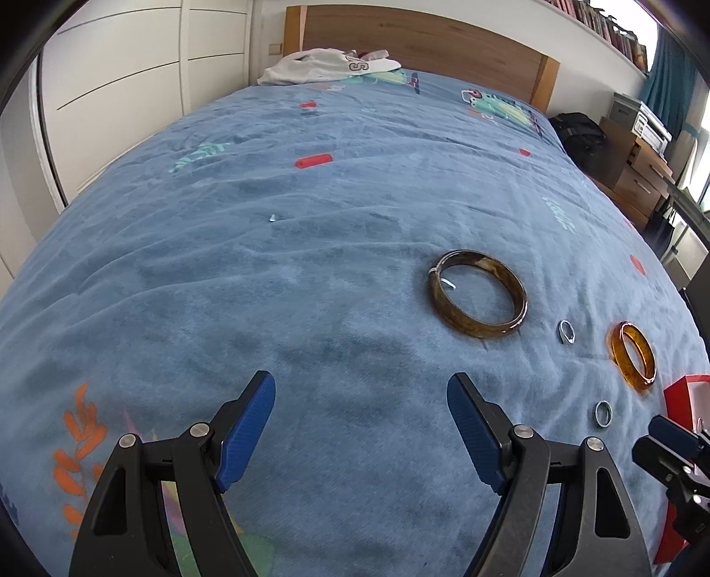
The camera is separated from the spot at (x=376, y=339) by 150 mm.
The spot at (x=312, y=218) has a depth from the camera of 209 mm.
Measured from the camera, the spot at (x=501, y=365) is 147 mm away.
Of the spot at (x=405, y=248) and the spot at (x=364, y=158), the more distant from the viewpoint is the spot at (x=364, y=158).
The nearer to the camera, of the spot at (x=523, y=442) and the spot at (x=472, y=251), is the spot at (x=523, y=442).
